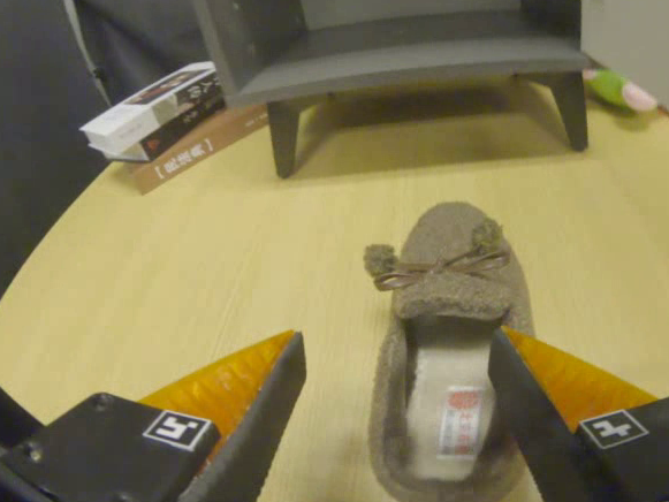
The distance from the camera to pixel 541,74 is 28.7 cm.
The depth of the wooden table located at 197,257 is 34.9 cm.
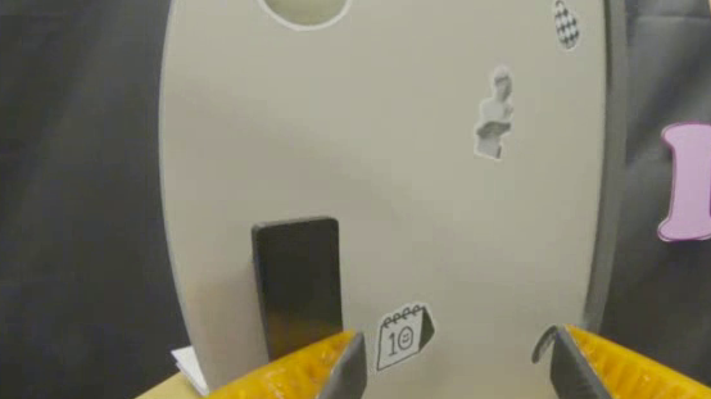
The distance from the camera to pixel 103,93 is 91.8 cm.
The depth of pixel 158,243 is 108.6 cm.
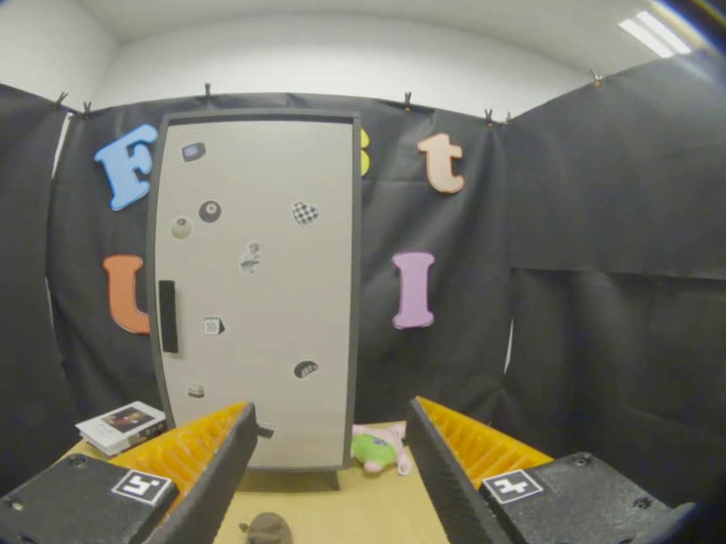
The distance from the camera to the closed cabinet door located at 257,291 is 55.5 cm.
The depth of pixel 515,328 is 117.6 cm.
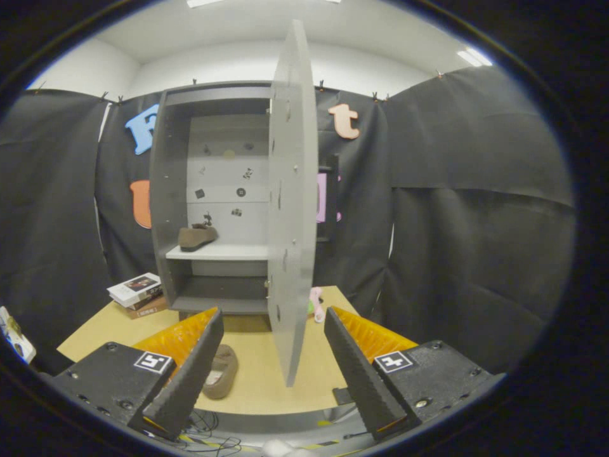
The distance from the camera to the table located at 112,324 is 43.2 cm.
The depth of pixel 359,273 is 126.8 cm.
